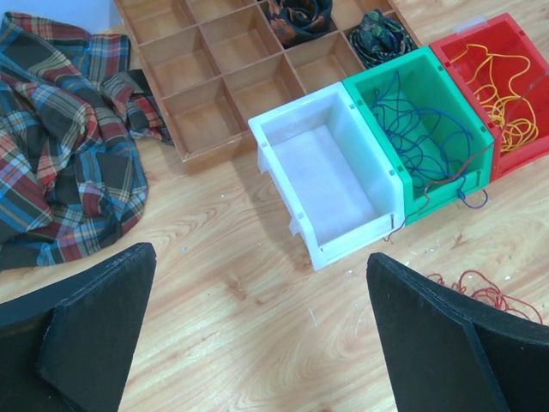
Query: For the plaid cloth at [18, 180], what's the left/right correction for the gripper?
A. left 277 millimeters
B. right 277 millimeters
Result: A
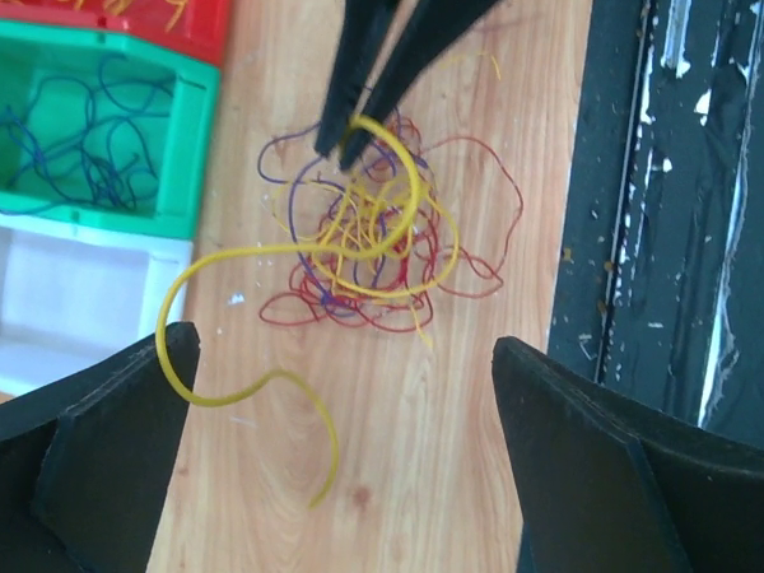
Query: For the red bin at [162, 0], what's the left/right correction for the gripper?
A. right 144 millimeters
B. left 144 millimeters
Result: B
